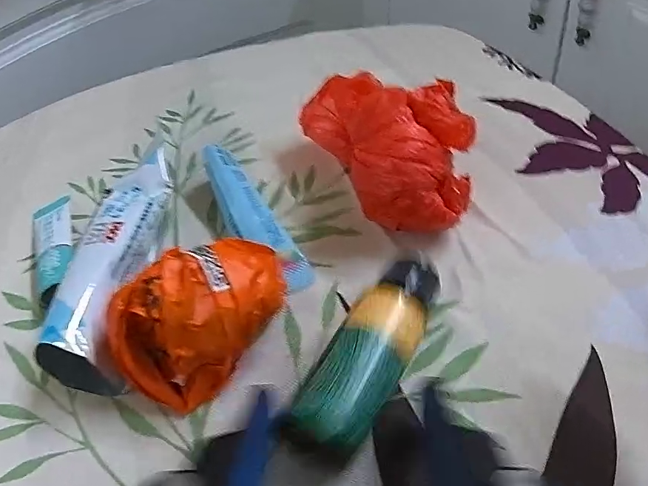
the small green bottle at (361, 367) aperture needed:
2.2 centimetres
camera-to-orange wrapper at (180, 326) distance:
11.3 centimetres
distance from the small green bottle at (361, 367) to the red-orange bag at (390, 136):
8.8 centimetres
